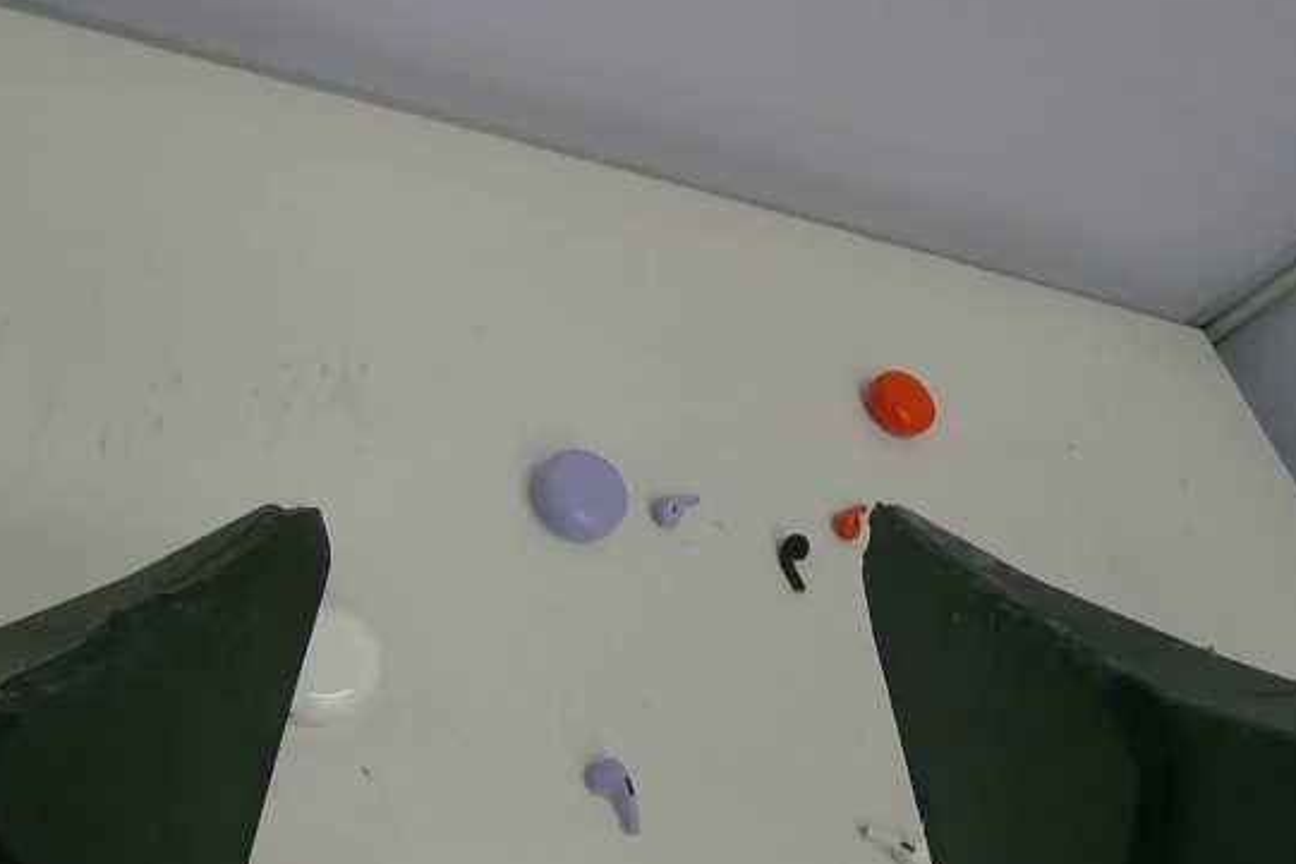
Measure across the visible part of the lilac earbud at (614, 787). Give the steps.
Physical span ≈ 3.1 cm
Opposite edges: (594, 762), (639, 818)
Span in the image = √((639 - 594)² + (818 - 762)²) = 72 px
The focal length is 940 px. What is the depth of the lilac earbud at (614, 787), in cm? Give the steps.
Distance = focal length × physical span / span in the image = 940 × 3.1 / 72 = 40.5 cm
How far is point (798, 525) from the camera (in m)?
0.552
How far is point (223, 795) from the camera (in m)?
0.114
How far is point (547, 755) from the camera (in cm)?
41.5
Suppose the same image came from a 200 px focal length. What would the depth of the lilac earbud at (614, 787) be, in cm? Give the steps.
Distance = focal length × physical span / span in the image = 200 × 3.1 / 72 = 8.6 cm
